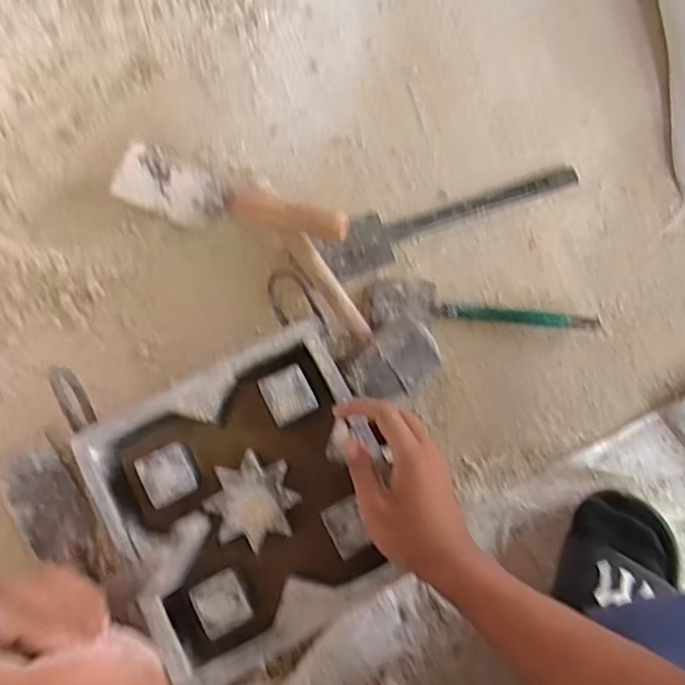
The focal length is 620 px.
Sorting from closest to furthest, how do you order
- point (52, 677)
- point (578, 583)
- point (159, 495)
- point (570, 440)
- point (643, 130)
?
1. point (52, 677)
2. point (159, 495)
3. point (578, 583)
4. point (570, 440)
5. point (643, 130)

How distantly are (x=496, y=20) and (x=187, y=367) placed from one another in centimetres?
56.8

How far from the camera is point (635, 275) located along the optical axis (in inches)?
27.60

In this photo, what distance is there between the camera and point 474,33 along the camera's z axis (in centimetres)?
77.3

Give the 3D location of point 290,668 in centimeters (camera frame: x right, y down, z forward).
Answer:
(-5.0, 31.4, 60.1)

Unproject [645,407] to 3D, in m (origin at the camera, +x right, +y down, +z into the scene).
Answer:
(0.320, 0.068, 0.660)

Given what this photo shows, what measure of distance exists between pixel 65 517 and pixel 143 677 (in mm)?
402

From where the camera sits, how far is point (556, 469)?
646mm

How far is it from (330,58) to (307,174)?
158mm

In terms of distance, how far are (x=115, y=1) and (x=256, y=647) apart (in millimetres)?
718

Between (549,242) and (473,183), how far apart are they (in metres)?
0.111

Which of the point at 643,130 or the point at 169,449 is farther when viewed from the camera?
the point at 643,130

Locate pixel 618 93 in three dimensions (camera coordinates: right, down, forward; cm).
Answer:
(32.8, -29.6, 74.3)

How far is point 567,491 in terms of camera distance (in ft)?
2.105

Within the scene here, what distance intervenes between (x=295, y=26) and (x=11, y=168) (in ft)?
1.244

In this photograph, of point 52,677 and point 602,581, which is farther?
point 602,581

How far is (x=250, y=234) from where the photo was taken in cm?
70.3

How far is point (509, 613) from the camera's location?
407mm

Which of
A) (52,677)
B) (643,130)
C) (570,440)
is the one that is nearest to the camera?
(52,677)

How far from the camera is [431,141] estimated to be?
0.741 metres

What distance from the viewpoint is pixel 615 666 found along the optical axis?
361 mm

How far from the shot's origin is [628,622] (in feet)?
1.682
